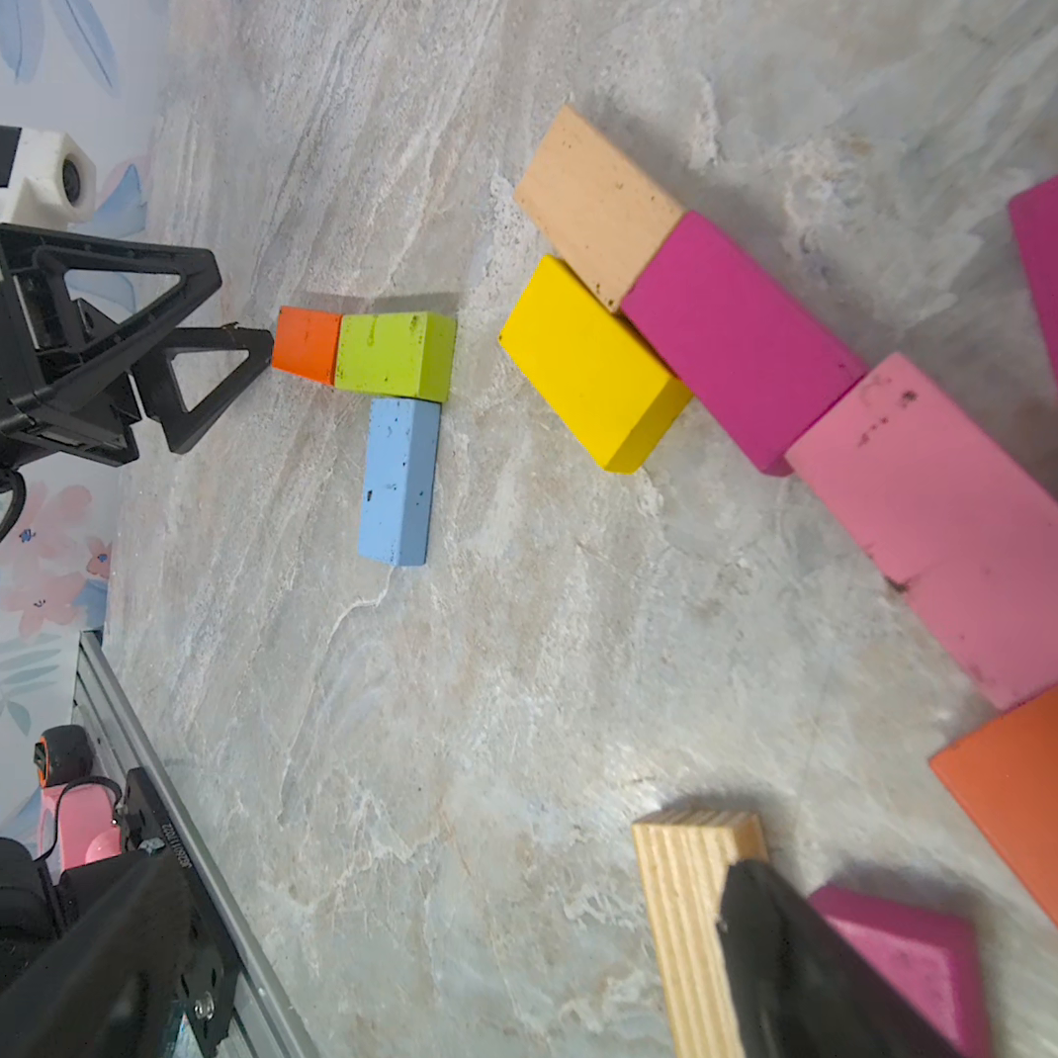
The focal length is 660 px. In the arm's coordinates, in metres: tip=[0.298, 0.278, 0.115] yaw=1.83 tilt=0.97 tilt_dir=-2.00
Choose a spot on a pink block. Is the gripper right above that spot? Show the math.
Pink block: pixel (972, 530)
Going straight down, the gripper lands at: (779, 768)
Offset right in the picture ≈ 0.045 m
Offset up in the picture ≈ 0.051 m
Picture right, in the arm's axes = (cos(yaw), sin(yaw)) = (cos(1.83), sin(1.83)) = (-0.256, 0.967)
Picture up, in the arm's axes = (-sin(yaw), cos(yaw)) = (-0.967, -0.256)
Move = offset right × picture right + offset up × picture up = 0.045 × (-0.256, 0.967) + 0.051 × (-0.967, -0.256) = (-0.061, 0.030) m
New position = tip + move = (0.298, 0.278) + (-0.061, 0.030) = (0.237, 0.308) m
Length of the move = √((-0.061)² + 0.030²) = 0.068 m
Lined up (within 0.02 m)? 0.068 ≥ 0.02, so no
